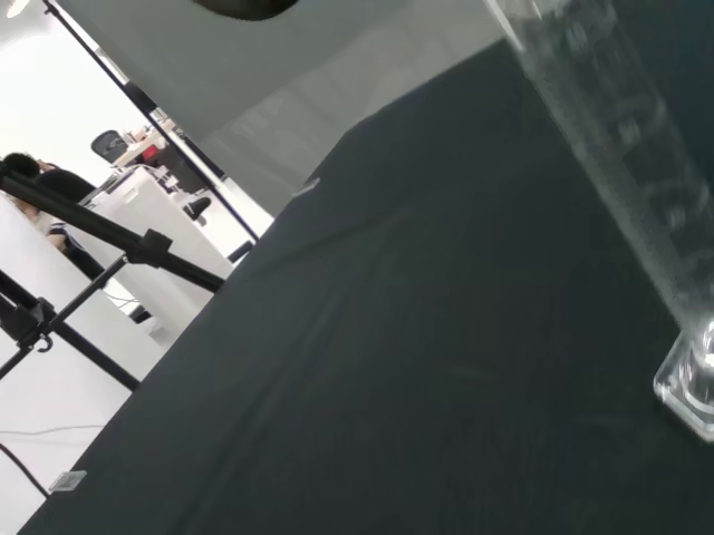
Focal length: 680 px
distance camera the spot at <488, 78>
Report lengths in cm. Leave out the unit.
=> 71.6
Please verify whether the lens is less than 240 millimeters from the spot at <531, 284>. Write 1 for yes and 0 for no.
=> 0
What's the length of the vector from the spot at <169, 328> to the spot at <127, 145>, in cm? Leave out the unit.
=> 399.7
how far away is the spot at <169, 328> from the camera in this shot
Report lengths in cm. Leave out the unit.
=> 305.2
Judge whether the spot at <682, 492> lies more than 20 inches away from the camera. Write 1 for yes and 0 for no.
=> 0
